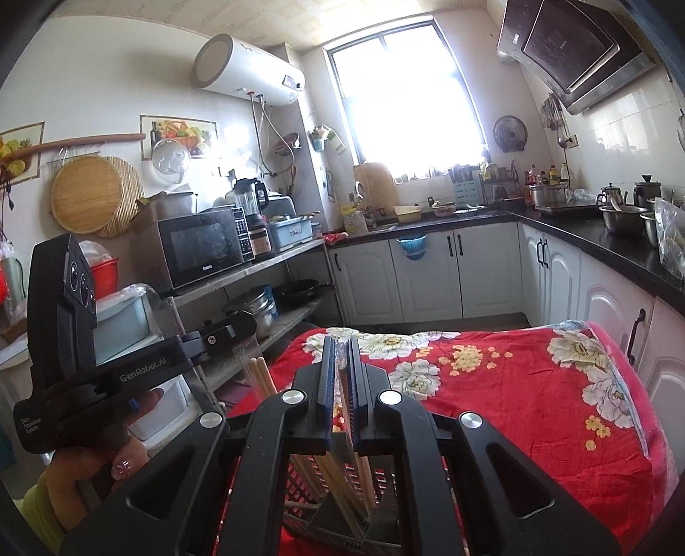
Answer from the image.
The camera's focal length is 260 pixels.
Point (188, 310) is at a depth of 1.2 meters.
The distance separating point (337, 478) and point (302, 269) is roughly 1.8 meters.
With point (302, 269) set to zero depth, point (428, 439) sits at -1.9 meters.
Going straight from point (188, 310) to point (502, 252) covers 1.8 meters.
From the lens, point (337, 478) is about 0.2 meters away.
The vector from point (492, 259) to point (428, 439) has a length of 1.6 meters.
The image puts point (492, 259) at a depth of 1.4 meters.
